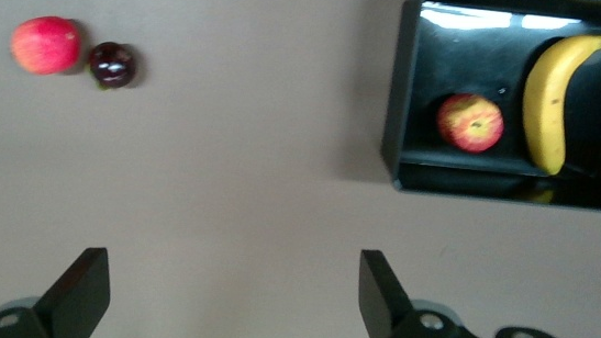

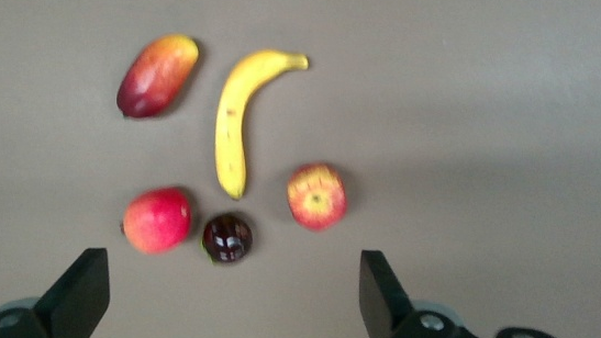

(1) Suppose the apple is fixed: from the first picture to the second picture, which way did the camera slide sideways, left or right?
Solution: right
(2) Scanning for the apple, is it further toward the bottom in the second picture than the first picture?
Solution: yes
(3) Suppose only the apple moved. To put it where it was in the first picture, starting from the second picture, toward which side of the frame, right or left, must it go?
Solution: right
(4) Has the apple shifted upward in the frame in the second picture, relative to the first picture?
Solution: no
